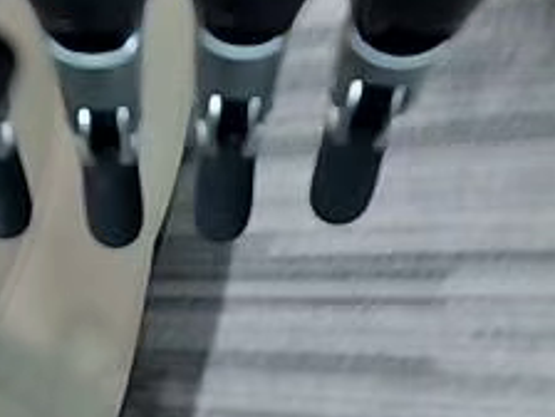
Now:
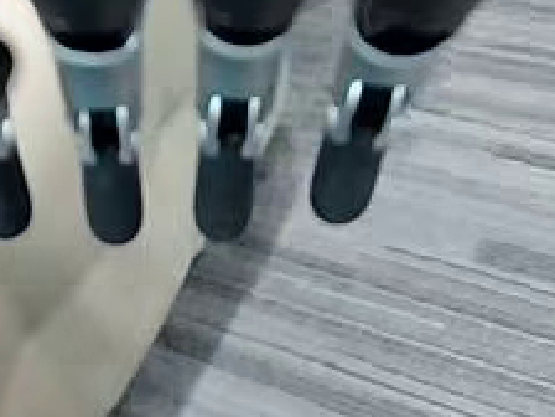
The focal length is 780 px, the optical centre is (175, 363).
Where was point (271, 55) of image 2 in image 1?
on the gripper
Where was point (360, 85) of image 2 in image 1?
on the gripper
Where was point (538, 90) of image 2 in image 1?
out of view
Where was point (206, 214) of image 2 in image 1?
on the gripper
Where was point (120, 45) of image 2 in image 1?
on the gripper
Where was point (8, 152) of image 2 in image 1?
on the gripper
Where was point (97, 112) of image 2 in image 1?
on the gripper
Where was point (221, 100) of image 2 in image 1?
on the gripper
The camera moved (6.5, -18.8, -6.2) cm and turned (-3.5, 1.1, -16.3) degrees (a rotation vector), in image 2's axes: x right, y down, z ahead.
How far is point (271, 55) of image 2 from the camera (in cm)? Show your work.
Match in image 1: it moves with the camera, so can't triangulate
Depth ≈ 14.7 cm
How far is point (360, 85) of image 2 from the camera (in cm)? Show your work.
Match in image 1: it moves with the camera, so can't triangulate
Depth ≈ 13.2 cm
